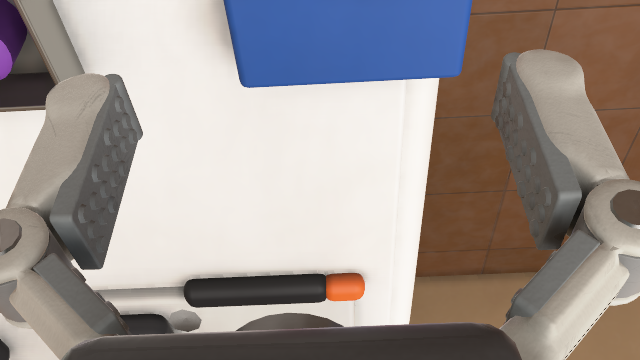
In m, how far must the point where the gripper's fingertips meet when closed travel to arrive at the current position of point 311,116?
0.21

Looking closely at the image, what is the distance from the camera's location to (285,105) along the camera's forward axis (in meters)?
0.32

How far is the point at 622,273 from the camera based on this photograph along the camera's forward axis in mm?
85

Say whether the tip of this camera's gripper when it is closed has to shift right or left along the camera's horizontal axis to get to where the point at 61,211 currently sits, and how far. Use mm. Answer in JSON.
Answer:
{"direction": "left", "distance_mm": 38}

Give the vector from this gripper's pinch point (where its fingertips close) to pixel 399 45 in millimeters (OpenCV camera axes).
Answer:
(35, -40, 140)

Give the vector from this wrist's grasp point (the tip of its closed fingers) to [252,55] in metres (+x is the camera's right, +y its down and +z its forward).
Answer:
(-0.027, -0.036, 0.143)

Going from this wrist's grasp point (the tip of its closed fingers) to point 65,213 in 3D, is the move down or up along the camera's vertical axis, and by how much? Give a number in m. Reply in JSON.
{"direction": "down", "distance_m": 0.022}

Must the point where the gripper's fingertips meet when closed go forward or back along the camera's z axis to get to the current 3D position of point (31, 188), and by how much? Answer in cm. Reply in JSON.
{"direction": "back", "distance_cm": 2.3}

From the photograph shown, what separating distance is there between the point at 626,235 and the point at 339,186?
288 millimetres

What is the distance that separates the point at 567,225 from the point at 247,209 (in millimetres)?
303

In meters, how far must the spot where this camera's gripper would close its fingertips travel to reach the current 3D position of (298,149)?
0.23

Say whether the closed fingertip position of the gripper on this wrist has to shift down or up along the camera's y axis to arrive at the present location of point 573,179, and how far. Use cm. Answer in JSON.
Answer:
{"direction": "down", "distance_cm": 1.7}

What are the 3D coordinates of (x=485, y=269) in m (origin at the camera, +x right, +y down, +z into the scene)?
(0.555, 0.300, 2.057)

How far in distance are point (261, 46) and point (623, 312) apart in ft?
6.67

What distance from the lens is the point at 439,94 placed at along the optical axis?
145.5 cm

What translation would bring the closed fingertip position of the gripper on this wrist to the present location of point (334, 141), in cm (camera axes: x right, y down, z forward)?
(0.9, -0.4, 22.2)

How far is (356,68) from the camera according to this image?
0.27 m

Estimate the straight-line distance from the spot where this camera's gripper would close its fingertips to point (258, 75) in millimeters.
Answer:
156

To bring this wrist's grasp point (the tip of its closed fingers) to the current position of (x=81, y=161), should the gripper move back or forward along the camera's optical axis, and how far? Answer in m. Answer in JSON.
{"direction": "back", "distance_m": 0.019}

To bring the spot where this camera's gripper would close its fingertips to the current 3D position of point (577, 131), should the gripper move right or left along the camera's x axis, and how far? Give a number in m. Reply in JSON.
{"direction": "right", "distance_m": 0.042}
